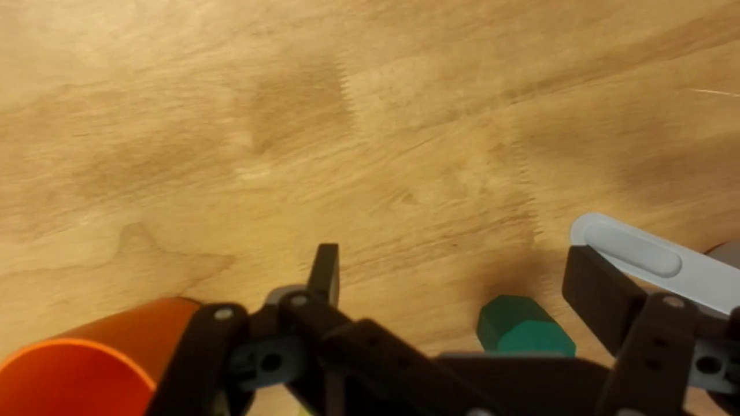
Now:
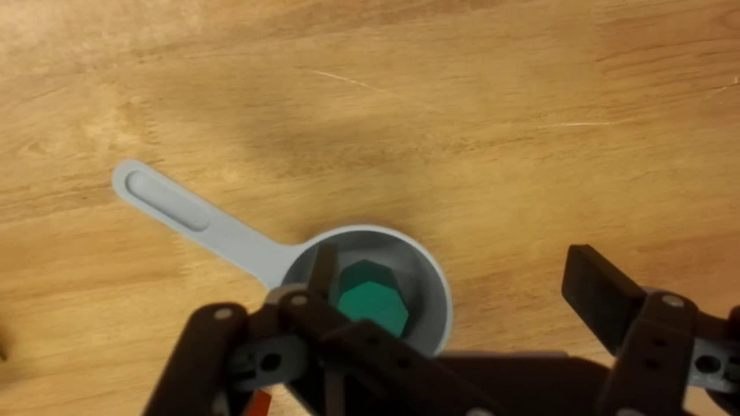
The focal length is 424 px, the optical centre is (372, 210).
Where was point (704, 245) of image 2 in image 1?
out of view
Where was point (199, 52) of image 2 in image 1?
[572, 85]
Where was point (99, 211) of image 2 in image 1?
[468, 257]
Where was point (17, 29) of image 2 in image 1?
[395, 85]
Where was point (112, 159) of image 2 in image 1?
[483, 203]
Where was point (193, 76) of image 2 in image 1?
[566, 110]
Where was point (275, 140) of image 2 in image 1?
[650, 167]
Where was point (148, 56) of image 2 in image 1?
[520, 96]
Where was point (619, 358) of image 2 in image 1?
on the gripper
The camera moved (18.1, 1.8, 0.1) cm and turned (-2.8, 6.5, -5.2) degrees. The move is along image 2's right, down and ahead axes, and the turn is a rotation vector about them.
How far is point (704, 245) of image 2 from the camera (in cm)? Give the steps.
In image 1: out of view, so can't triangulate
Depth ≈ 27.0 cm
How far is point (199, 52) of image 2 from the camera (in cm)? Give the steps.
In image 1: (572, 85)
Lens distortion: small
Corrected for the turn = (572, 85) rotated by (2.8, -6.5, 5.2) degrees = (529, 85)
Parallax in x = 529 - 199 = 330 px
Pixels from centre = 529 - 372 = 157 px
Depth = (focal length × move right - pixels from centre × move ahead) / parallax = (424 × 18.1 - 157 × 0.1) / 330 = (7674.4 - 15.7) / 330 = 7658.7 / 330 = 23.2 cm
